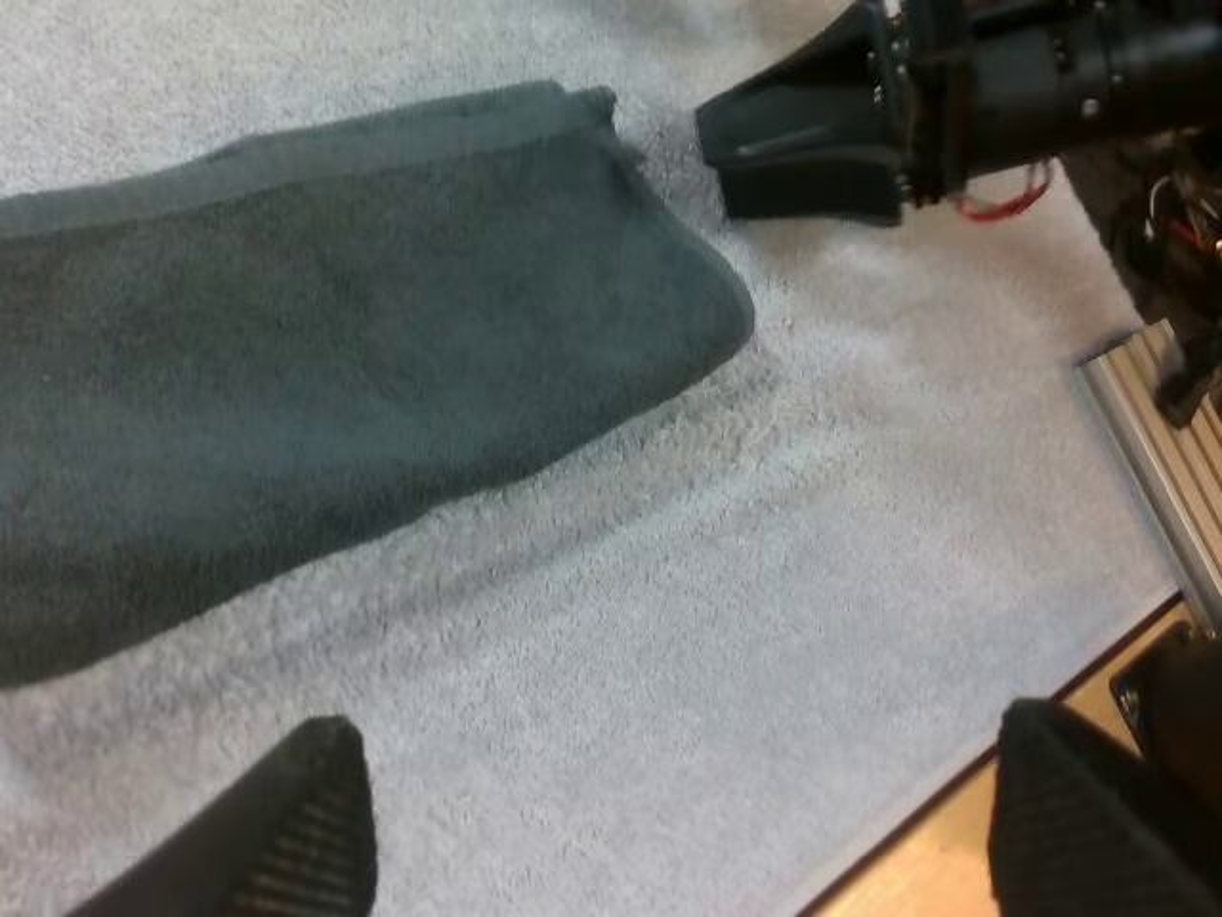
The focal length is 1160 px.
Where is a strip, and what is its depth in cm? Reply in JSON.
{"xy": [323, 362], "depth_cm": 37.8}
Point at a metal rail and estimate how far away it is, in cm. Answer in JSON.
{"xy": [1154, 438], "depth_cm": 59.5}
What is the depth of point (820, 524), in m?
0.47
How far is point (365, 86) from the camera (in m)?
0.42
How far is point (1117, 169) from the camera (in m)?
1.20
